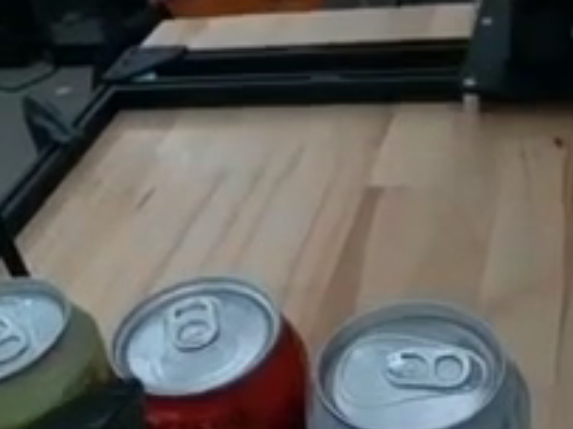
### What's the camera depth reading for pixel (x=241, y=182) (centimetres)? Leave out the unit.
67.9

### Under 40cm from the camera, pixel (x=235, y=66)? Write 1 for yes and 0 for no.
0

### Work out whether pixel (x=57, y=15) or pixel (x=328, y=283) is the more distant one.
pixel (x=57, y=15)

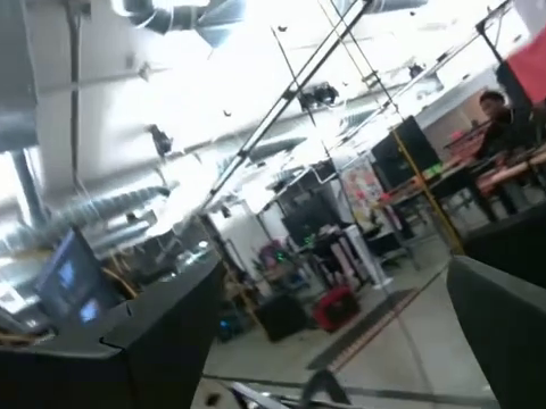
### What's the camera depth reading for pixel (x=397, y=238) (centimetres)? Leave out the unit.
477.8

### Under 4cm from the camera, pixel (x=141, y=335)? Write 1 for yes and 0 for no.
0

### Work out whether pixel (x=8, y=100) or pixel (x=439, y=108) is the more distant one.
pixel (x=439, y=108)

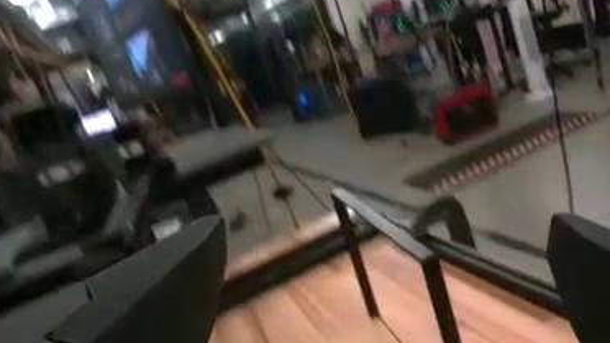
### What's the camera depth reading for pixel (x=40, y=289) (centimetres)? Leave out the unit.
109.8

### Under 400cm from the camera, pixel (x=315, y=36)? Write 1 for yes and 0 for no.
0

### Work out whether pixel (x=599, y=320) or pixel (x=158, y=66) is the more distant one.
pixel (x=158, y=66)

